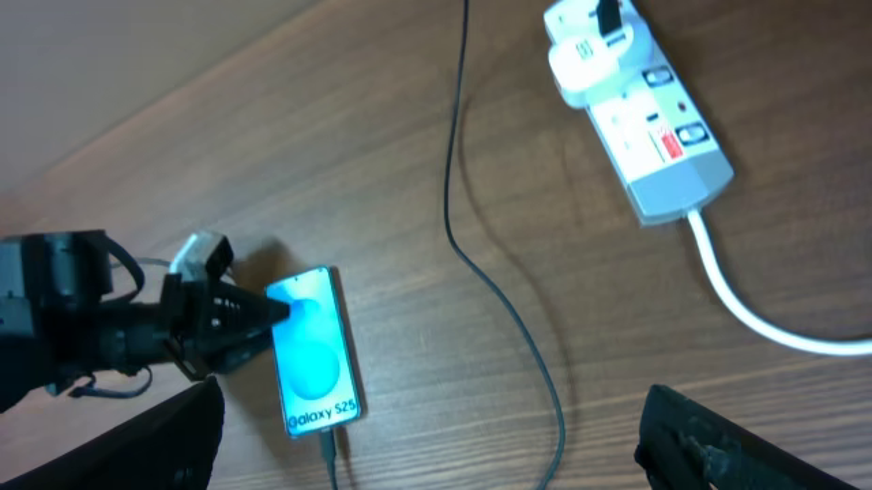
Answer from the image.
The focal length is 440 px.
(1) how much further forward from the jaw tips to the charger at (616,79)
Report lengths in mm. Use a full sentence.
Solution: The approach depth from the fingertips to the charger at (616,79) is about 267 millimeters.
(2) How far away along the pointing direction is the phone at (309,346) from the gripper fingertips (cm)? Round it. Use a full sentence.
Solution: The remaining forward travel before the fingers are even with the phone at (309,346) is 26 centimeters.
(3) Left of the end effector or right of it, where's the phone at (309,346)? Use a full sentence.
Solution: To grasp the phone at (309,346), the jaws have to slide left.
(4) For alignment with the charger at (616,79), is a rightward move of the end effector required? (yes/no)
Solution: Yes.
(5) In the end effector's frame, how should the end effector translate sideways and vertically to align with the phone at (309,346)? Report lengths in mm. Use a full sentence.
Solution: Aligning the claw with the phone at (309,346) in the gripper's frame takes 115 millimeters left and 185 millimeters down.
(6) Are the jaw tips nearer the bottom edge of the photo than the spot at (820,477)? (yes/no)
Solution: No.
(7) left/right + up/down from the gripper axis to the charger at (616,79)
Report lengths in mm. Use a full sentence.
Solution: The in-plane displacement from the gripper axis to the charger at (616,79) amounts to 132 millimeters right and 48 millimeters up.
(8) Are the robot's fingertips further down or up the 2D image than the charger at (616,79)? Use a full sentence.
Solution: In the 2D image, the robot's fingertips appear further down.
